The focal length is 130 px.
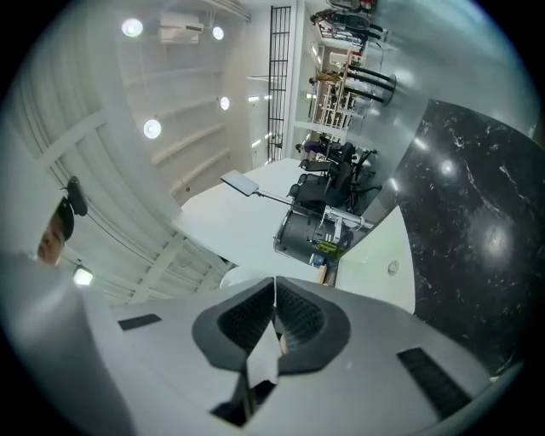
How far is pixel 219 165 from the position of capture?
6.412m

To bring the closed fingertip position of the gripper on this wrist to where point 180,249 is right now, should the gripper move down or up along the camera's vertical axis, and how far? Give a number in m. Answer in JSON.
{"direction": "down", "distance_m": 0.527}

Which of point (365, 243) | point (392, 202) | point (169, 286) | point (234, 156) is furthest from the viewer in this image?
point (234, 156)

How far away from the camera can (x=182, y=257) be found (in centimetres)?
223.5

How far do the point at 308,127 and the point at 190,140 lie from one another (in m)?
5.071

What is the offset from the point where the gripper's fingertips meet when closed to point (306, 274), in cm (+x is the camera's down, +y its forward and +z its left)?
(53.7, 106.7, -34.0)

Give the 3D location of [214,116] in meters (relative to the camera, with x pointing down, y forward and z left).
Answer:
(-4.721, 4.944, 2.823)

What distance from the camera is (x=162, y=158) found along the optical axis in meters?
3.771

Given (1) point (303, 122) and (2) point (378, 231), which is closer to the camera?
(2) point (378, 231)

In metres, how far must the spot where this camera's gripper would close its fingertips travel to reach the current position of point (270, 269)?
1.231

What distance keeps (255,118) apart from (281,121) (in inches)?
51.68

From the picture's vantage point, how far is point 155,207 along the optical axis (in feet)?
4.492

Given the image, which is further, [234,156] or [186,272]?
[234,156]

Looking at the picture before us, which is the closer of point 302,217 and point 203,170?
point 302,217

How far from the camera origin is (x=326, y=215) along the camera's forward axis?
22.08 inches

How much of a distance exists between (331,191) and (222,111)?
6714 mm

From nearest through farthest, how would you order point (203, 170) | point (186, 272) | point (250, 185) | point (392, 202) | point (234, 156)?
1. point (392, 202)
2. point (250, 185)
3. point (186, 272)
4. point (203, 170)
5. point (234, 156)

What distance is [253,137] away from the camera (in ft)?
20.384

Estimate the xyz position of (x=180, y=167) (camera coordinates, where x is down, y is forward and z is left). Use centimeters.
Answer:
(-202.8, 461.1, 397.7)

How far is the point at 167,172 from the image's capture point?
4.170 m

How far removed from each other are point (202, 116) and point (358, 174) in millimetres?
6407

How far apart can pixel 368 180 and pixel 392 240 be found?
1855 mm

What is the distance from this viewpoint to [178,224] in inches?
59.39

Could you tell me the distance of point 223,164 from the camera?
6650 millimetres

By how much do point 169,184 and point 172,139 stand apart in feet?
6.013

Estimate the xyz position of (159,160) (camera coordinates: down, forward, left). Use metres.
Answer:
(-2.049, 3.697, 4.284)

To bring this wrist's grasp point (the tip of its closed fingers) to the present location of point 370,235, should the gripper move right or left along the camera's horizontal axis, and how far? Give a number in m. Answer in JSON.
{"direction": "right", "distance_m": 0.378}
